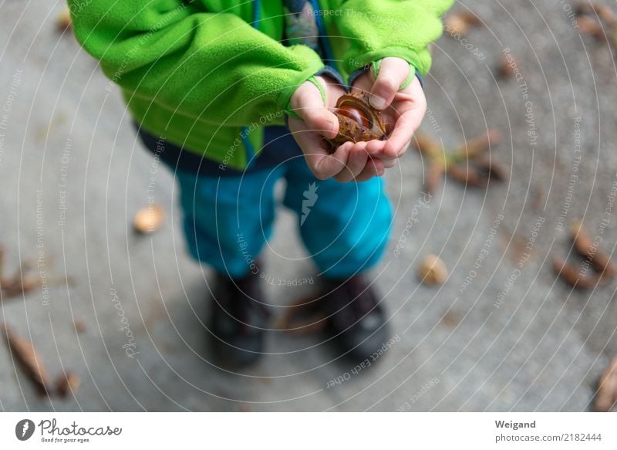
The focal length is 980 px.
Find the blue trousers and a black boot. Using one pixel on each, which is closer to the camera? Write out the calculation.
Blue trousers: pixel (253, 207), depth: about 106.3 cm
Black boot: pixel (237, 321), depth: about 119.2 cm
Comparison: 106.3 < 119.2
Closer to the camera: blue trousers
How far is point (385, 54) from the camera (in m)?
0.885
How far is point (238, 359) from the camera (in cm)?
118.1
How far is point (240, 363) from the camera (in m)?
1.181
